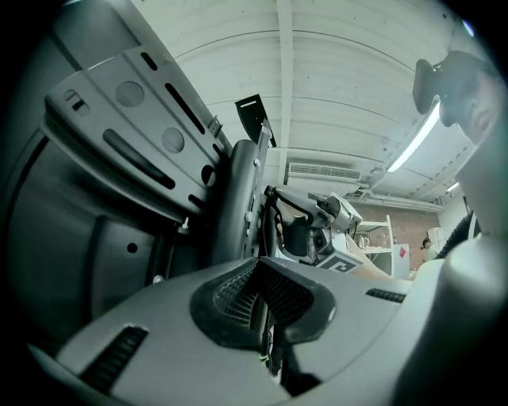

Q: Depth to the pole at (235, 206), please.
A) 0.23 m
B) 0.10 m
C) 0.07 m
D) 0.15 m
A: D
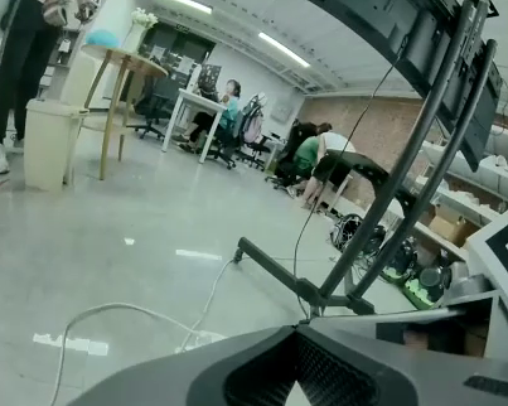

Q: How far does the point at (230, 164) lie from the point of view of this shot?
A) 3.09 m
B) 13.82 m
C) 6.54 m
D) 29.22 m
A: A
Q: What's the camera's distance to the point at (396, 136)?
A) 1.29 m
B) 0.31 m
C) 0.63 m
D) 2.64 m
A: D
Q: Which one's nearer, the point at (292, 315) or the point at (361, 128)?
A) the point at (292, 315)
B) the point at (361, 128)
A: A
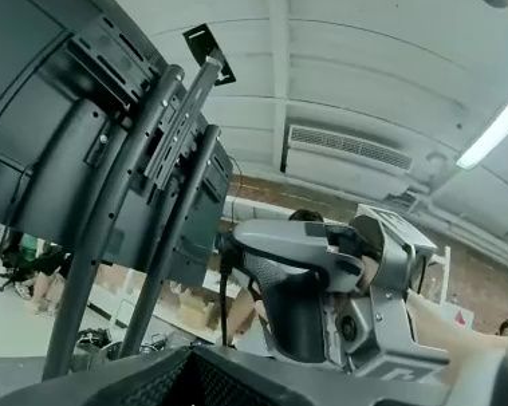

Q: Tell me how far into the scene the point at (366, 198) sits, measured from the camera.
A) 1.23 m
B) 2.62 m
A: B
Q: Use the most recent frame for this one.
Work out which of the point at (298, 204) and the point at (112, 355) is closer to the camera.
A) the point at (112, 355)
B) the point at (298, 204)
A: A
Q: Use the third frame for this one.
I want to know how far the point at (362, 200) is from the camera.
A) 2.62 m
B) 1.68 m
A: A
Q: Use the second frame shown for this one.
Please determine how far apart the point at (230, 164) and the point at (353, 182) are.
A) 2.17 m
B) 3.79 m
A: A
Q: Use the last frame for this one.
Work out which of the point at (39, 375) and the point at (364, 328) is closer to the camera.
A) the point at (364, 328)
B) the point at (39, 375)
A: A
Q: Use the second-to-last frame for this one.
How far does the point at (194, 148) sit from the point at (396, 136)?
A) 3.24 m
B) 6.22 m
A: A
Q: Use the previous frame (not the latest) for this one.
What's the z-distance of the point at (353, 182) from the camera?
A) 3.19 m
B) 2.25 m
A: A
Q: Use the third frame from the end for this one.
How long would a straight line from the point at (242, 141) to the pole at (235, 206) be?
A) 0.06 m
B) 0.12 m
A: B
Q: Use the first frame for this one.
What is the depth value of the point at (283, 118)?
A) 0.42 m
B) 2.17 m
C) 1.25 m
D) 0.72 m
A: C
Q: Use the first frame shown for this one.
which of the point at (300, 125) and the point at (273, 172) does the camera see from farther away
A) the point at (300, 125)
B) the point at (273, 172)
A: B
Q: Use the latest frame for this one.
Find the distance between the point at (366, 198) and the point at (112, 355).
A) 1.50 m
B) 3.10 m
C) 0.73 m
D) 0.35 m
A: B
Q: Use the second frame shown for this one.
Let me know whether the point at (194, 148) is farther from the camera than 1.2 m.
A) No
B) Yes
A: B
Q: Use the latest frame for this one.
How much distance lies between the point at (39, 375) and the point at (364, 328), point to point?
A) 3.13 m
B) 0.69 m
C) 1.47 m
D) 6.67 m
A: B
